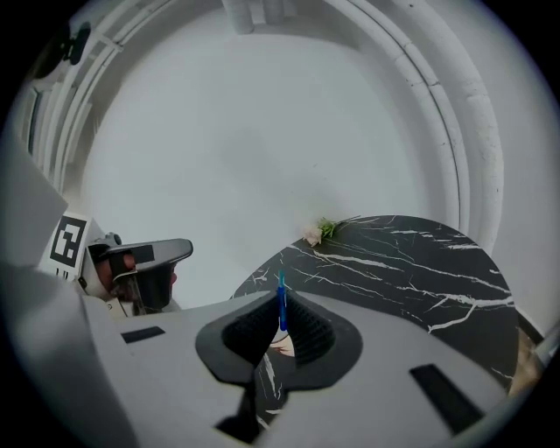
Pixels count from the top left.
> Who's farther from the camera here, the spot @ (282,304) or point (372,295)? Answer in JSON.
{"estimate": "point (372,295)"}
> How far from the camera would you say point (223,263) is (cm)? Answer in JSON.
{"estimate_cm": 77.2}
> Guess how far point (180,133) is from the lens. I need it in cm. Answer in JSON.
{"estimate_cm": 54.9}
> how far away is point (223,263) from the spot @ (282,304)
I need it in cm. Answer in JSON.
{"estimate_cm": 78.3}
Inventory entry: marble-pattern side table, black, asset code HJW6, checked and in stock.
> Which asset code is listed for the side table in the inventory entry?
HJW6
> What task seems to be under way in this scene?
Someone seems to be using hand-held grippers to handle small items, such as a thin stick, over a table.
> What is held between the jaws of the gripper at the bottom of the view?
A thin blue stick-like object
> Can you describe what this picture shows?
A wide-angle view looks past a gripper holding a slim blue item toward a black marbled table with a small flower on it, with a second hand-held gripper at the left and a pale backdrop.
